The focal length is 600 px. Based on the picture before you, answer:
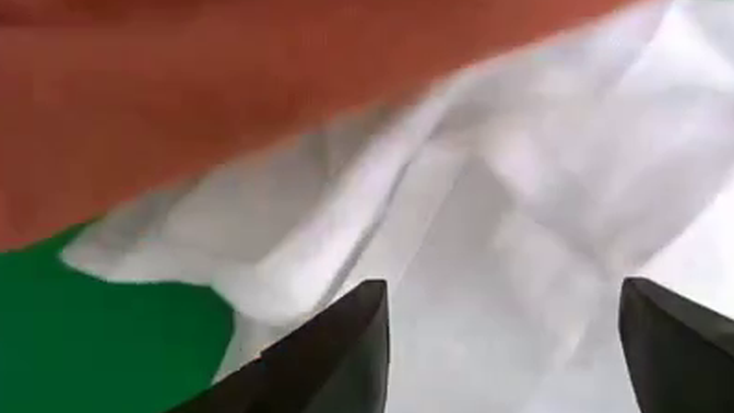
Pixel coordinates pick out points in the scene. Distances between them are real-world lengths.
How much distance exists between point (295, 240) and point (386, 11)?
58 millimetres

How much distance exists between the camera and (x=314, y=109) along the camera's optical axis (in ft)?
0.361

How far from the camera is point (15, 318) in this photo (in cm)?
23.5

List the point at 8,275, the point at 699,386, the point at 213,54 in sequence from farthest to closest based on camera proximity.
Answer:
the point at 8,275 > the point at 213,54 > the point at 699,386

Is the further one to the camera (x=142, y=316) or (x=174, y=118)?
(x=142, y=316)

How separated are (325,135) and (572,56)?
0.057m

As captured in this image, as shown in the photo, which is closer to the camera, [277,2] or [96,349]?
[277,2]

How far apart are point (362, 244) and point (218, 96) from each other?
0.054 metres

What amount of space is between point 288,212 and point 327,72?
0.141ft

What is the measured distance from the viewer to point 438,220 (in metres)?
0.148

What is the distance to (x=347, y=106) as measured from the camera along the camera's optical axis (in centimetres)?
11.1

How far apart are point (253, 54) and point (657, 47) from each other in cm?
8.6

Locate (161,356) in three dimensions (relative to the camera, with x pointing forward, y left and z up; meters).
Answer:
(0.247, 0.079, -0.059)

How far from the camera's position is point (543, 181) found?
129 millimetres

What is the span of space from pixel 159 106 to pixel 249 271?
0.048m

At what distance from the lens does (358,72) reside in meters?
0.107

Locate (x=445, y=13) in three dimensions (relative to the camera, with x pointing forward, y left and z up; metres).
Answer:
(0.104, -0.014, 0.034)

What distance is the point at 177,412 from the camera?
0.213ft

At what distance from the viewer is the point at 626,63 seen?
5.00 inches

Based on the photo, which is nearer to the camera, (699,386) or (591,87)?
(699,386)

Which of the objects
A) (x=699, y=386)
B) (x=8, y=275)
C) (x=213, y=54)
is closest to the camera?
(x=699, y=386)

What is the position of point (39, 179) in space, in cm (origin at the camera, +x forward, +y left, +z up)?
(12.0, 6.0, 0.5)

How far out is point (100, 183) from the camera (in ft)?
0.396
